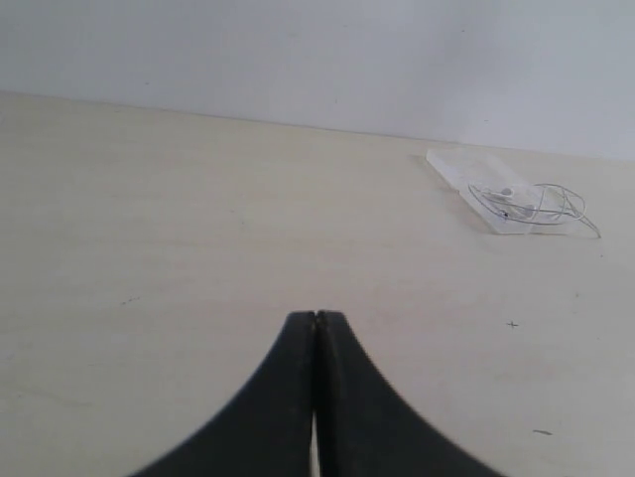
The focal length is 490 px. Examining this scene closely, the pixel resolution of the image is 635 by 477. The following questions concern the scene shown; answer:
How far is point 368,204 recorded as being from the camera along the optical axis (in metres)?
0.560

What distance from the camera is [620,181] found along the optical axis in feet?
2.512

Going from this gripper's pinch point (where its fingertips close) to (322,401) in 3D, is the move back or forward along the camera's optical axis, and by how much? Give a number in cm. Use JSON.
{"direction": "back", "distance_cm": 2.4}

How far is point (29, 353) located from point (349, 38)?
0.517m

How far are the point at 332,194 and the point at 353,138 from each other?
17.3cm

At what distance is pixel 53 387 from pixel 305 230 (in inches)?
10.18

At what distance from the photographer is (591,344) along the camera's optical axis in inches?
16.97

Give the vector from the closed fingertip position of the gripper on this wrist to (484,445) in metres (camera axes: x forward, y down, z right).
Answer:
(0.204, 0.119, 0.109)

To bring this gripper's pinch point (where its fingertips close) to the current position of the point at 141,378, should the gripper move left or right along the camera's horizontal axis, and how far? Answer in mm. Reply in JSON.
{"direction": "left", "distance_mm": 113}

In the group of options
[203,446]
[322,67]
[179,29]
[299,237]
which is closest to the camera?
[203,446]

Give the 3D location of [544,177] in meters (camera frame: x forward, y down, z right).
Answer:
(0.722, -0.056, 0.335)

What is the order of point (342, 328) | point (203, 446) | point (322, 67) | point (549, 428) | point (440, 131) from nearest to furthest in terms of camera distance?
point (203, 446), point (342, 328), point (549, 428), point (322, 67), point (440, 131)

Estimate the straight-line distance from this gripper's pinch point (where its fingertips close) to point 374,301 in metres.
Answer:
0.307

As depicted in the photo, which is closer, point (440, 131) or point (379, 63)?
point (379, 63)

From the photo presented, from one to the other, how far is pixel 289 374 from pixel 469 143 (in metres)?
0.759

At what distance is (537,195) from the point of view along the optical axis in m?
0.662

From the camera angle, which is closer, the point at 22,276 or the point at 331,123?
the point at 22,276

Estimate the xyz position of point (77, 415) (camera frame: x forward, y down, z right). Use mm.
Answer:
(286, 116, -138)

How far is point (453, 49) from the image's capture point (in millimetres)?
688

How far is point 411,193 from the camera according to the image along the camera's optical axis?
0.600 meters

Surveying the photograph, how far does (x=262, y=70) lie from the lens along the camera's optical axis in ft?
2.131

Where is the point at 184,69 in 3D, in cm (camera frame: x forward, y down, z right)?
(62.8, -18.7, -16.8)

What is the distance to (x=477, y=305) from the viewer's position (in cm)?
44.4

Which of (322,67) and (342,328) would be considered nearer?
(342,328)

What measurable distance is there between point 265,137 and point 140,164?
0.586 ft

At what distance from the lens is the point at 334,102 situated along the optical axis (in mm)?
698

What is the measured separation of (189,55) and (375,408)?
0.614m
